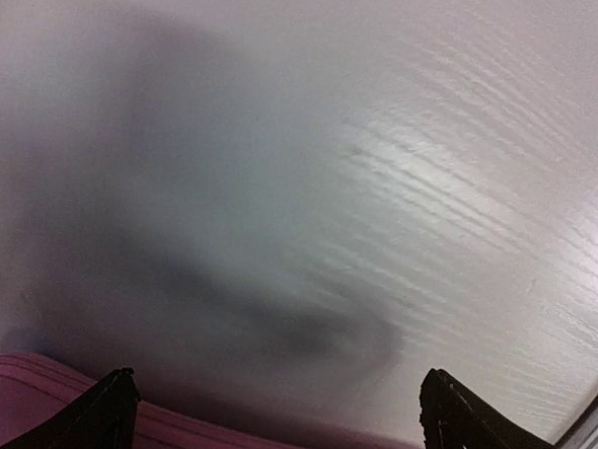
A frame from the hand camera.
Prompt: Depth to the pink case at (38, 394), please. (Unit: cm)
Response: 9.9 cm

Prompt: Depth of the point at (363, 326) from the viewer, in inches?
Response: 4.3 in

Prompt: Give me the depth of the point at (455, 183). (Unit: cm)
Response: 9.7 cm

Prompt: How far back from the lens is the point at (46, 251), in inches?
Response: 4.0 in

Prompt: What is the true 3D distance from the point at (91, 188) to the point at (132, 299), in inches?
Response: 1.6 in

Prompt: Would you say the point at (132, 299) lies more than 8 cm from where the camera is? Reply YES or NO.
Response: YES

